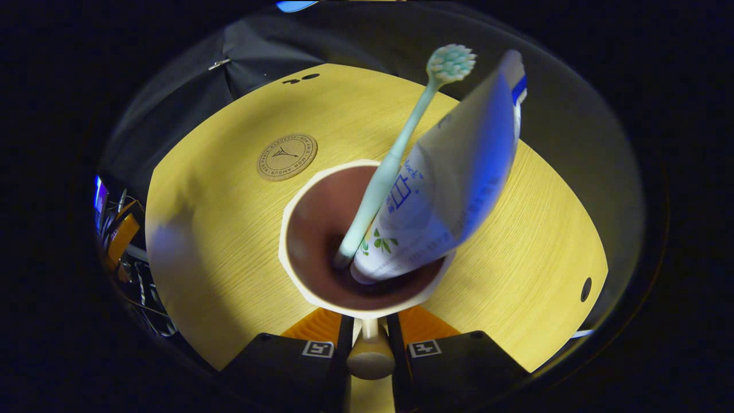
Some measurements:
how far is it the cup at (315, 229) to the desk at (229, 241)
Close to 0.145 m.
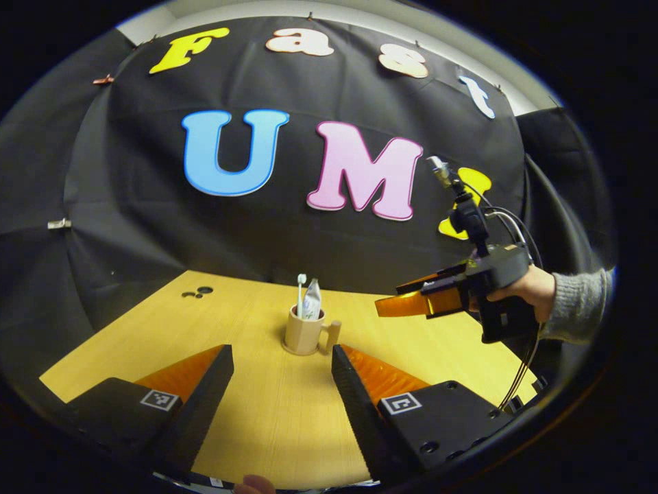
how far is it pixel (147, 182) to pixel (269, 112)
Close to 0.474 m.
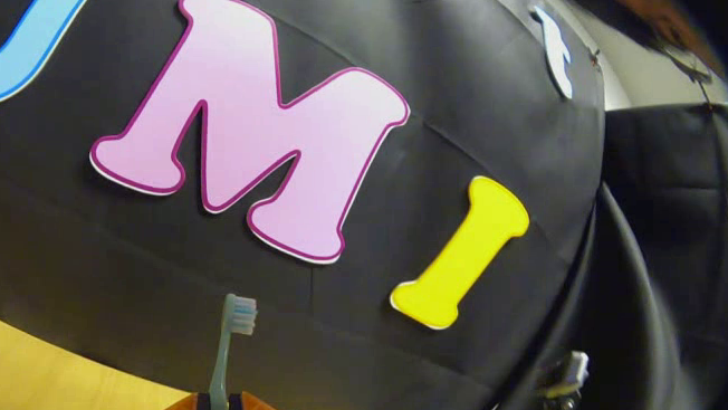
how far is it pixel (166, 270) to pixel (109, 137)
Close to 0.208 m.
